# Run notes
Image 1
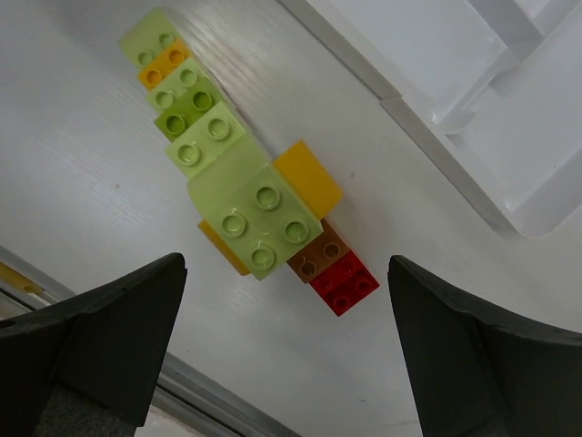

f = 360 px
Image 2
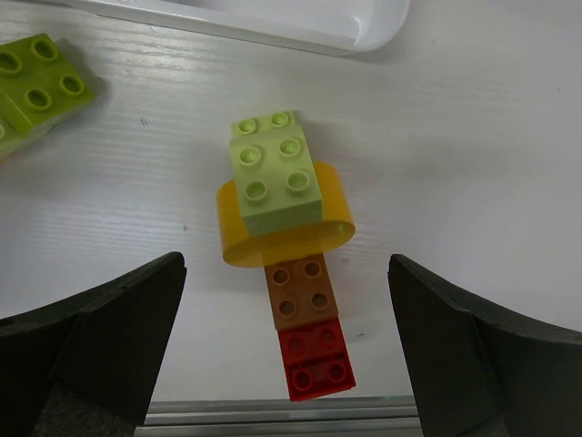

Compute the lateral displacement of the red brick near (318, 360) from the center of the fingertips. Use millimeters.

Right 15 millimetres

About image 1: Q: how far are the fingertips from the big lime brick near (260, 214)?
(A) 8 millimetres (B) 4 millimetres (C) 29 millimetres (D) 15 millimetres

(C)

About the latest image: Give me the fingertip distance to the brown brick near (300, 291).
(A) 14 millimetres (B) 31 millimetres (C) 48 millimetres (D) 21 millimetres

(B)

